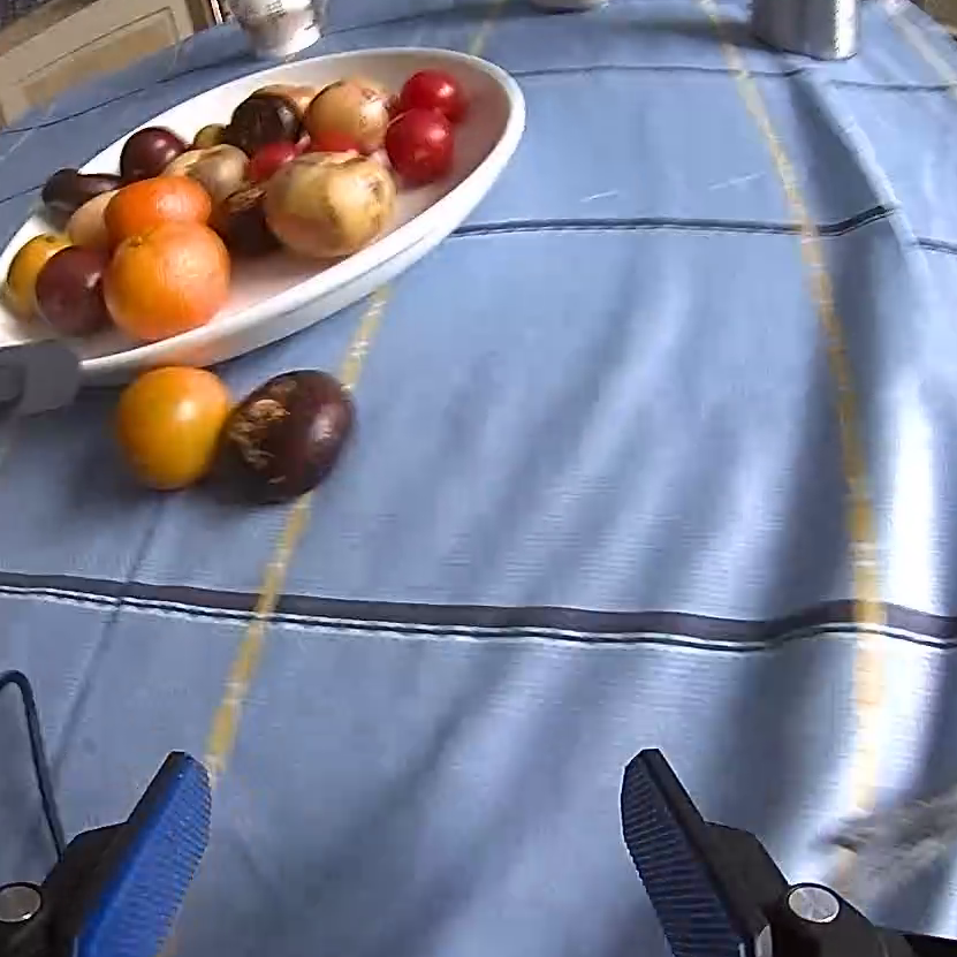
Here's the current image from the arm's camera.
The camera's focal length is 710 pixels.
[request] Is the dark purple fruit at (x=283, y=435) narrow enough to fit in a gripper that opens to 1.7 cm? (yes/no)
[reply] no
[request] With the wrist camera held in place, toward which side should the dark purple fruit at (x=283, y=435) be moved to centre it horizontally in the image?
[reply] right
[request] Which direction on screen, down or up, brings the red tomato at (x=417, y=144) to the dark purple fruit at (x=283, y=435)?
[reply] down
